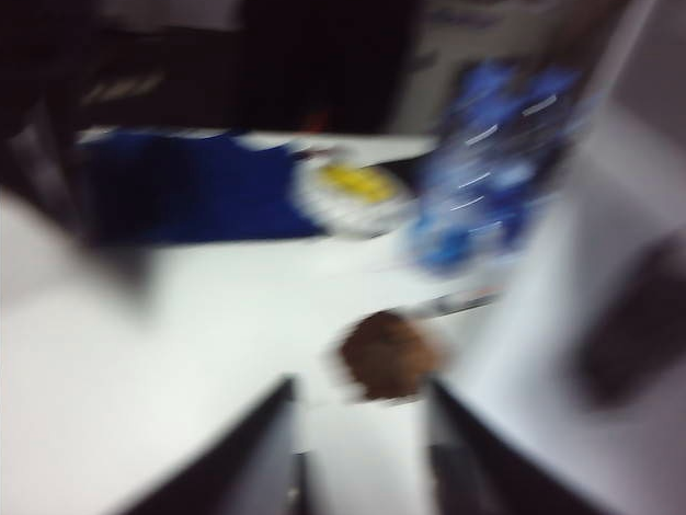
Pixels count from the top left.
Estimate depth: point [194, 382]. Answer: 0.33 metres.
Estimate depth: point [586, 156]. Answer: 0.20 metres.
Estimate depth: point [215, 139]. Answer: 0.54 metres.
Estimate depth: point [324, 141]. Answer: 0.61 metres.
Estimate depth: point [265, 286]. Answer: 0.41 metres.
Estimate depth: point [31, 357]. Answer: 0.32 metres.
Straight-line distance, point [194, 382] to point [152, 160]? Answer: 0.27 metres.
